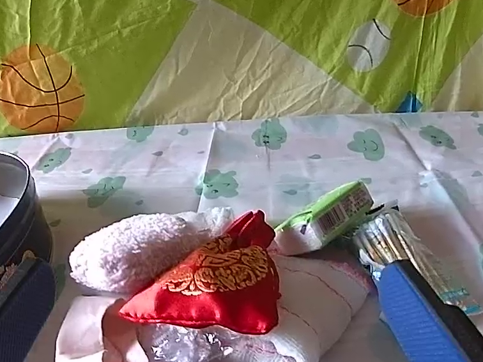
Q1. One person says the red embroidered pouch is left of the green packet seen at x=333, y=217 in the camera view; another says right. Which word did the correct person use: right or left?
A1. left

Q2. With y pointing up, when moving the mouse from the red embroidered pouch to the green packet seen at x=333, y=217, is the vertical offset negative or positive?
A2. positive

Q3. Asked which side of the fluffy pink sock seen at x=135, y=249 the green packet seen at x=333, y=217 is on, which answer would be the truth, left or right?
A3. right

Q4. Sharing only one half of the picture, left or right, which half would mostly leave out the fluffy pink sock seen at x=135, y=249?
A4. right

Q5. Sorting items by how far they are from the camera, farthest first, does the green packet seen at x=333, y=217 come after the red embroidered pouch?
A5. no

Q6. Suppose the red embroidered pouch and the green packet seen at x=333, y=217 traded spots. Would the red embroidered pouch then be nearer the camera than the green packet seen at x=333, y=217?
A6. no

